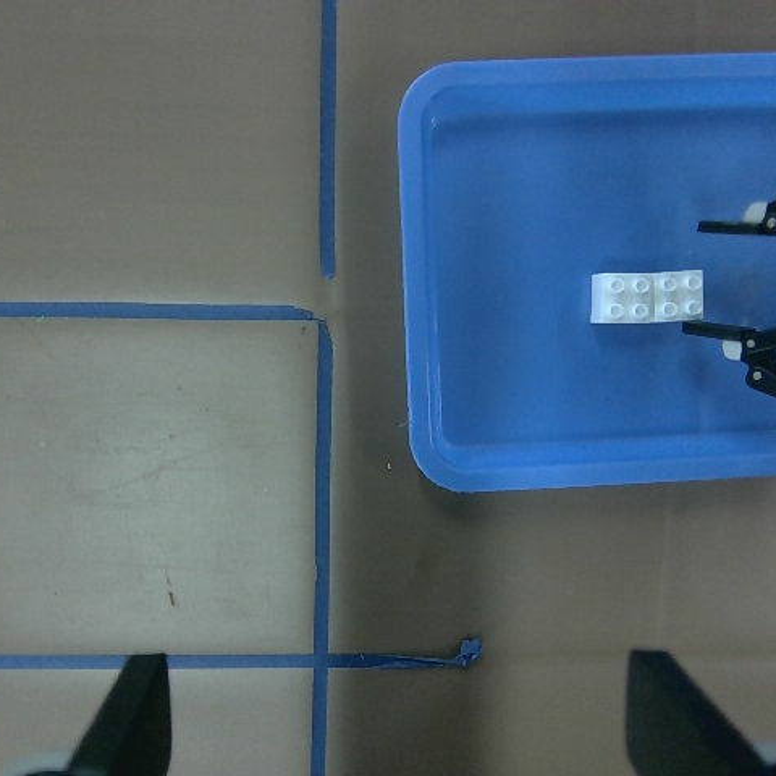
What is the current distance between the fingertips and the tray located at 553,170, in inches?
Around 16.1 in
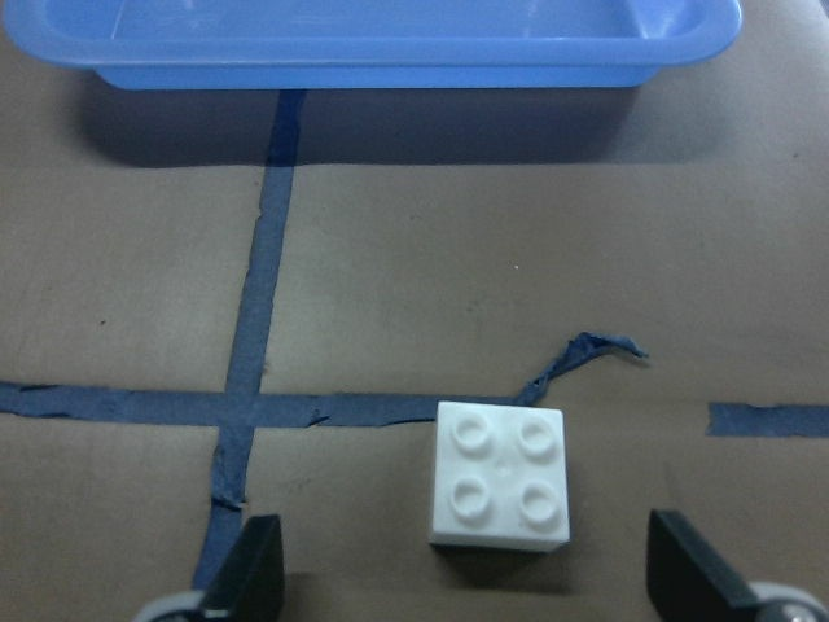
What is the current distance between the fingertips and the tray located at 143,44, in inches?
Around 7.2 in
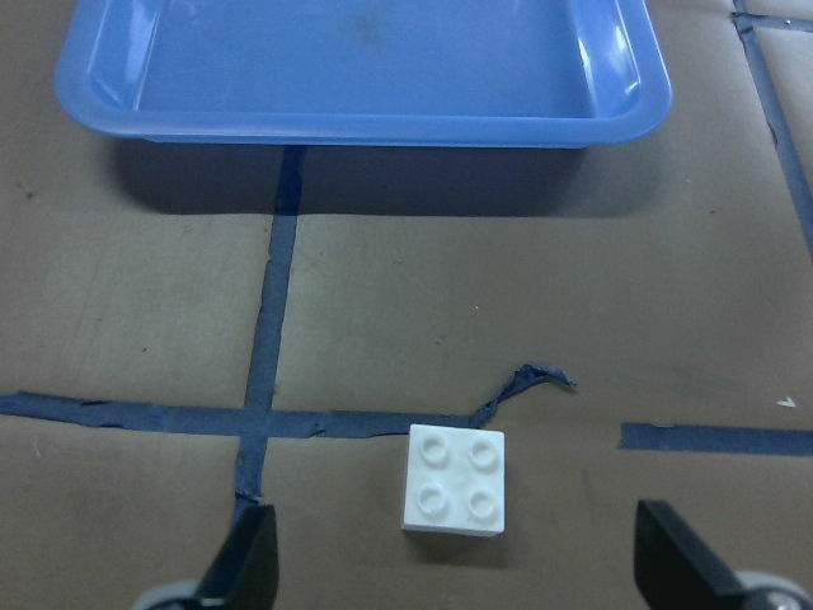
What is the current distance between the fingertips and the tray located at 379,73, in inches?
Around 8.8 in
